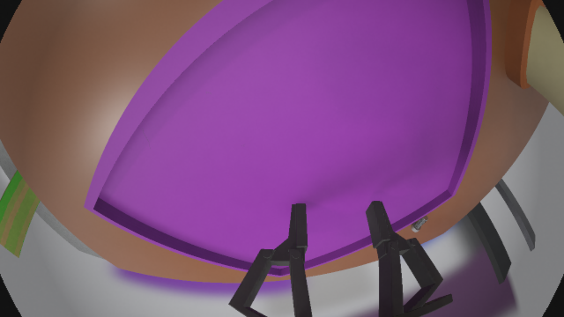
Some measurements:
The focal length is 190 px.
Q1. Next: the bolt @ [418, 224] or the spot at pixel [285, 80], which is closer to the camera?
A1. The spot at pixel [285, 80], it seems.

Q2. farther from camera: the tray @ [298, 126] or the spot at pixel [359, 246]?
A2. It would be the spot at pixel [359, 246].

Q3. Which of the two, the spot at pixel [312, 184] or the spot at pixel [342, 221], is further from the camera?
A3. The farther one is the spot at pixel [342, 221].

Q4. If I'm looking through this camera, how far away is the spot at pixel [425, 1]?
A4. It's about 4.1 centimetres away.

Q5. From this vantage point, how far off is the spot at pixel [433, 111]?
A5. The spot at pixel [433, 111] sits about 8.0 centimetres away.

